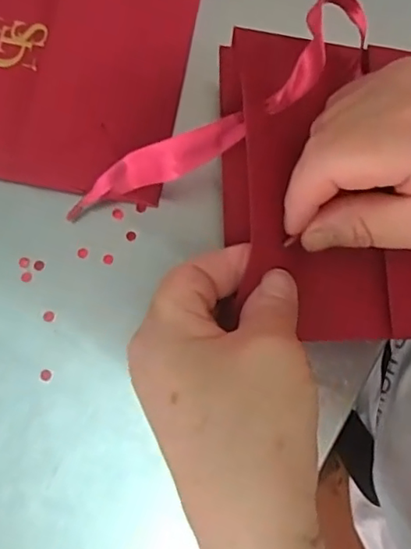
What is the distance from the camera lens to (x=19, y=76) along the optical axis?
27.9 cm

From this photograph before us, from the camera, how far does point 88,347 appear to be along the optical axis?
0.27m

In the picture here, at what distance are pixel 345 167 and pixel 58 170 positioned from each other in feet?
0.48

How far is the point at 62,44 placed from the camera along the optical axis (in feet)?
0.91

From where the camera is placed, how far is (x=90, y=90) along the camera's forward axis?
0.900ft

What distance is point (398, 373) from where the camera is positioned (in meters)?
0.30

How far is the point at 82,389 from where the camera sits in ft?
0.89

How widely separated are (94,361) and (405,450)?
156 millimetres

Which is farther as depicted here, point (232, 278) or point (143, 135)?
point (143, 135)

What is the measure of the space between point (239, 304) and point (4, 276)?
119 mm

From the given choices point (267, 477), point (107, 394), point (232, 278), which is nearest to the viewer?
point (267, 477)

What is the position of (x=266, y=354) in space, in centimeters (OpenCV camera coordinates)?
(2.1, 2.7, 19.8)

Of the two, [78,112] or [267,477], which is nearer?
[267,477]

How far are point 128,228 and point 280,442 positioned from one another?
13.8cm

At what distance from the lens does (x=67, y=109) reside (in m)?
0.28

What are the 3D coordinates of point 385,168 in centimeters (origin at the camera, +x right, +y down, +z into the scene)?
(6.5, -3.9, 19.9)

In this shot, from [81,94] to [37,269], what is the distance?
0.09 meters

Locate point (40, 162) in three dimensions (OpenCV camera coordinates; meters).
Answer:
(-0.082, -0.057, 0.278)

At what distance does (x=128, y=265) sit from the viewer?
0.28 m

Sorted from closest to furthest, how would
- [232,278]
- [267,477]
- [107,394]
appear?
[267,477] → [232,278] → [107,394]

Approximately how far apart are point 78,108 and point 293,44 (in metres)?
0.11

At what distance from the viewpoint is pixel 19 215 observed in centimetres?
28.1
